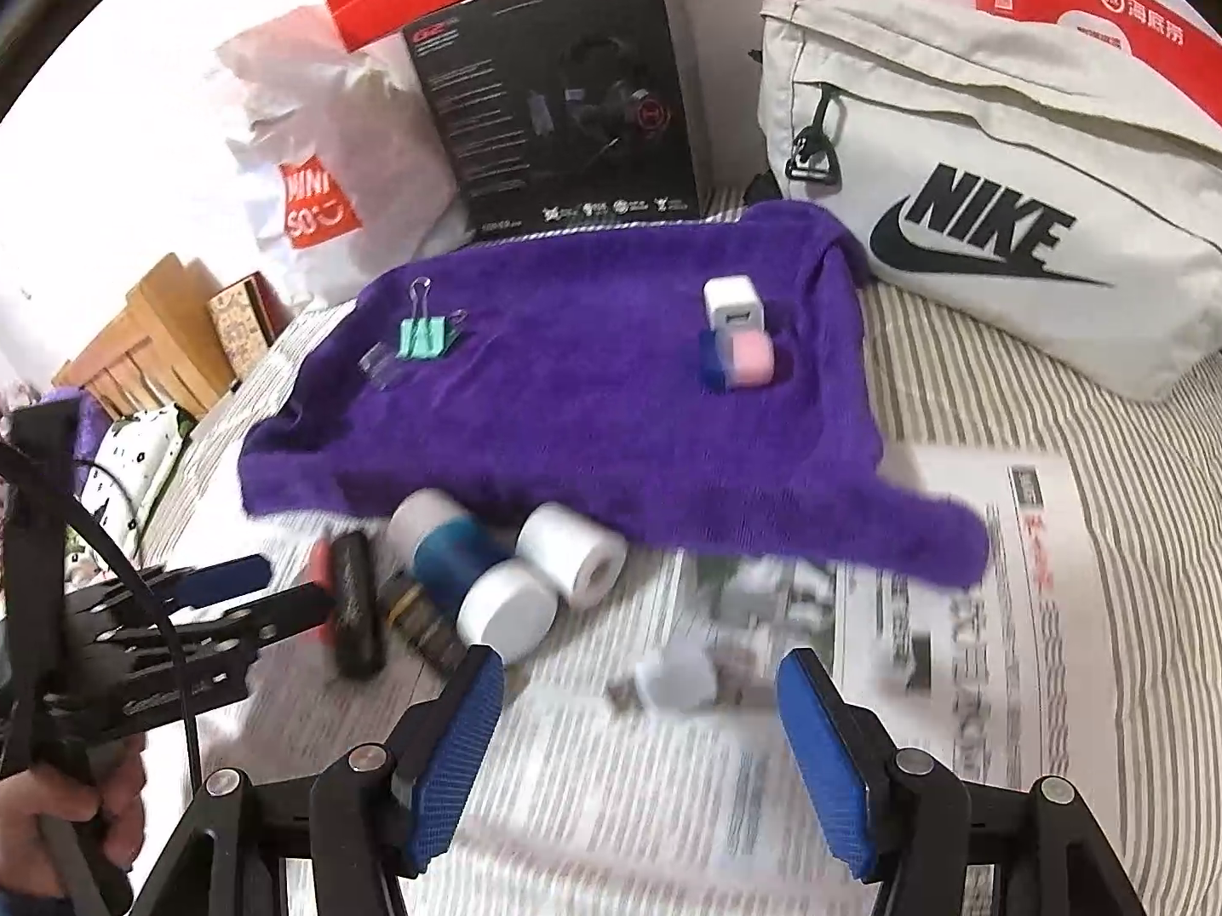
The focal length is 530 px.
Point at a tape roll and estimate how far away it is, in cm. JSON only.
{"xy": [572, 556], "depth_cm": 18.3}
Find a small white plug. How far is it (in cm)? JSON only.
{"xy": [674, 679], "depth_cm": 15.9}
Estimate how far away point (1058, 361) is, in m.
0.23
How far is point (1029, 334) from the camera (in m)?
0.23
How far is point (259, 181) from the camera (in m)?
0.31
